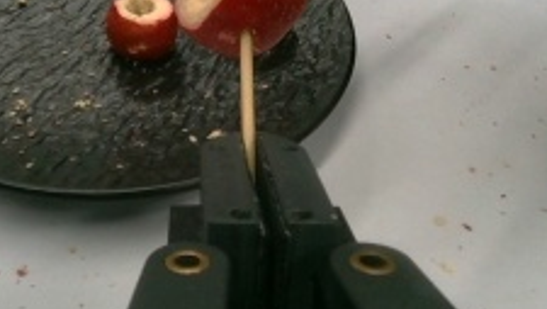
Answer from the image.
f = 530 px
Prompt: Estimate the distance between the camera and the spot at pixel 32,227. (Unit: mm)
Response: Roughly 170 millimetres.

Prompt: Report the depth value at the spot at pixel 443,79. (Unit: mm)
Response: Roughly 260 millimetres.

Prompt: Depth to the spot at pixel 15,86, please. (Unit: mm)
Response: Roughly 196 millimetres.

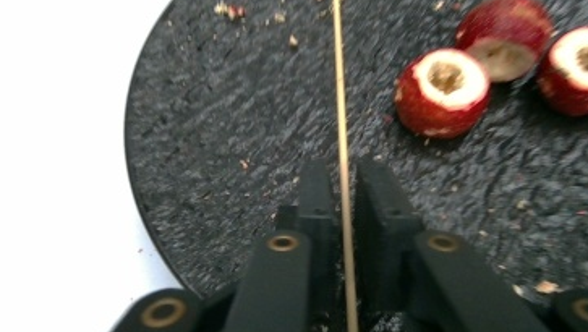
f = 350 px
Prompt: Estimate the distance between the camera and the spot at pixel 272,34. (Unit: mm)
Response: Roughly 152 millimetres.

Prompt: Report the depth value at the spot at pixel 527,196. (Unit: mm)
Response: Roughly 114 millimetres.

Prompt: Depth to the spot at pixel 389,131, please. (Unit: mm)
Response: Roughly 131 millimetres.

